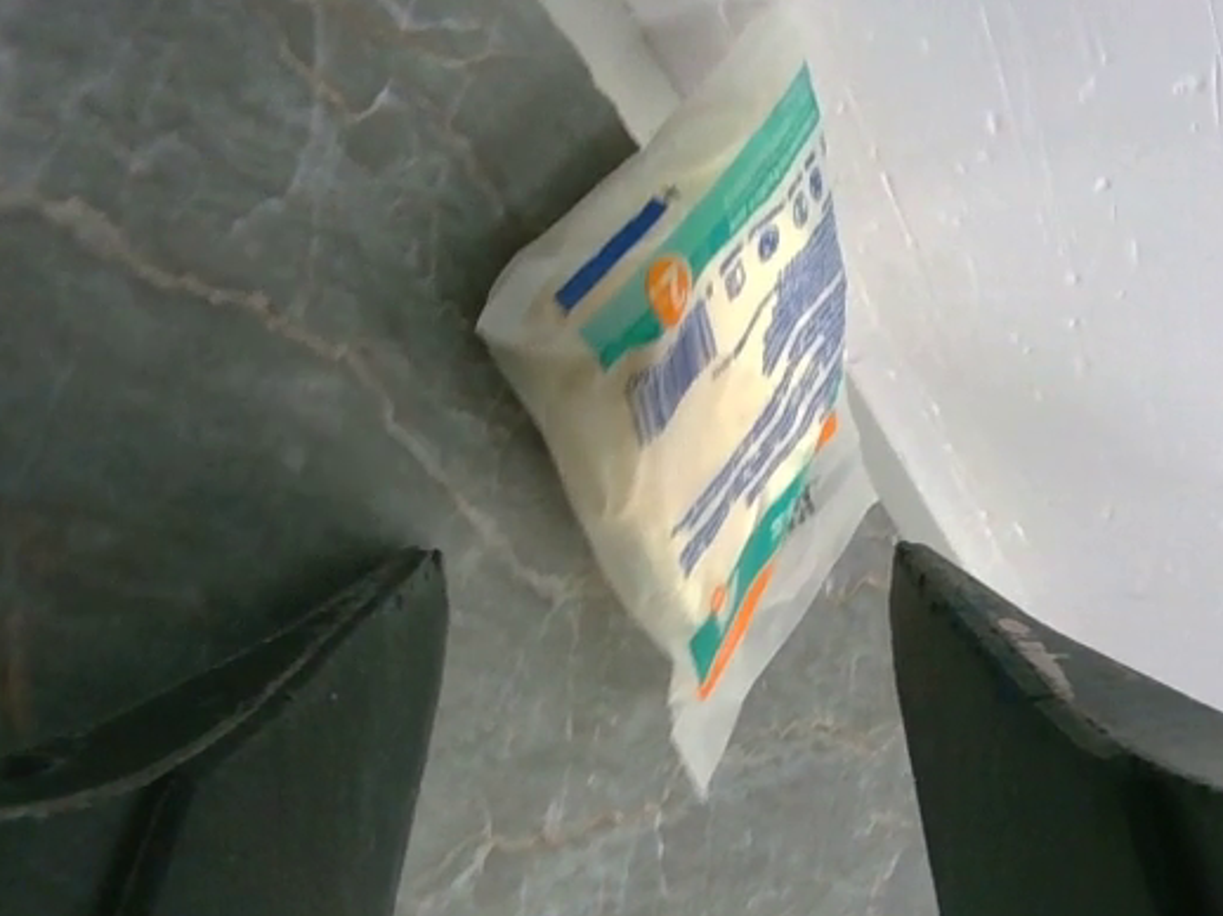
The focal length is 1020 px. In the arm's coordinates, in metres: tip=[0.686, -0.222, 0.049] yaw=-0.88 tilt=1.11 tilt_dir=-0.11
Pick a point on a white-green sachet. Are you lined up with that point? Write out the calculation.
White-green sachet: at (711, 419)
Where the gripper would land if it went straight down: (583, 554)
Offset right in the image ≈ 0.019 m
Offset up in the image ≈ 0.020 m
Image right, in the arm's axes = (cos(yaw), sin(yaw)) = (cos(-0.88), sin(-0.88)) = (0.637, -0.771)
Image up, in the arm's axes = (-sin(yaw), cos(yaw)) = (0.771, 0.637)
Move = offset right × image right + offset up × image up = 0.019 × (0.637, -0.771) + 0.020 × (0.771, 0.637) = (0.028, -0.002) m
Target = tip + move = (0.686, -0.222) + (0.028, -0.002) = (0.714, -0.224) m
Length of the move = √(0.028² + (-0.002)²) = 0.028 m
Lined up (within 0.02 m)? 0.028 ≥ 0.02, so no
